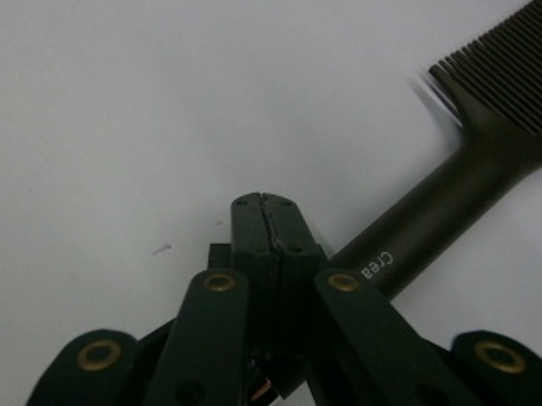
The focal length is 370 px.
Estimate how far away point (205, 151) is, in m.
0.12
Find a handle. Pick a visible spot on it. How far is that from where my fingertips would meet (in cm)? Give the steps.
Where the fingertips would meet: at (258, 224), depth ≈ 11.2 cm
Handle: at (390, 252), depth ≈ 8.9 cm
Forward = object depth - fingertip depth = 8.9 - 11.2 = -2.3 cm
Right of the fingertips ≈ 3.0 cm
Down from the fingertips ≈ 0.6 cm
Total distance = sqrt(forward^2 + right^2 + down^2) = sqrt((-2.3)^2 + 3.0^2 + 0.6^2) = 3.8 cm
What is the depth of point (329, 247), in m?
0.12
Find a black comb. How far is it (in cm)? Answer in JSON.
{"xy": [514, 80], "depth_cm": 12.6}
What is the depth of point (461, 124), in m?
0.12
